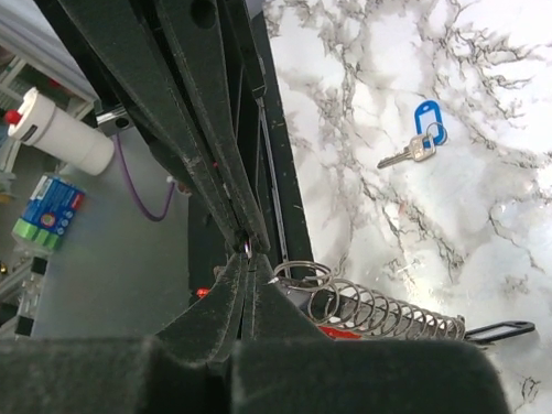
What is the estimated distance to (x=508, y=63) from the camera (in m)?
0.352

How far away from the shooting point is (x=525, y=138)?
1.037 feet

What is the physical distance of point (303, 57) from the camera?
54.5 centimetres

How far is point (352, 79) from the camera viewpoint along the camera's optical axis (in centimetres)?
46.7

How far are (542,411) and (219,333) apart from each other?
0.243m

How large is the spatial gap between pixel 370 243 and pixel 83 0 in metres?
0.290

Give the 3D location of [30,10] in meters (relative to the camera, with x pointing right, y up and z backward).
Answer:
(-0.242, 0.193, -0.416)

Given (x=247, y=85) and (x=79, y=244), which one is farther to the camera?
(x=79, y=244)

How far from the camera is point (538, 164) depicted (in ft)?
0.988

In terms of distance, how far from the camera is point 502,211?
30.3 cm

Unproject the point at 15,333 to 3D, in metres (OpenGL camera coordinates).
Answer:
(-0.422, -0.205, -0.687)

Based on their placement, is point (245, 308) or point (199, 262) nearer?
point (245, 308)

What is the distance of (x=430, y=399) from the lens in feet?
0.103

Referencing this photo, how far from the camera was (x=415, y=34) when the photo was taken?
1.424 feet

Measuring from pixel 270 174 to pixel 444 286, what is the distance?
0.789 feet

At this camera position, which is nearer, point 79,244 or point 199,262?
point 199,262

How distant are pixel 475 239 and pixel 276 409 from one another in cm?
31.1
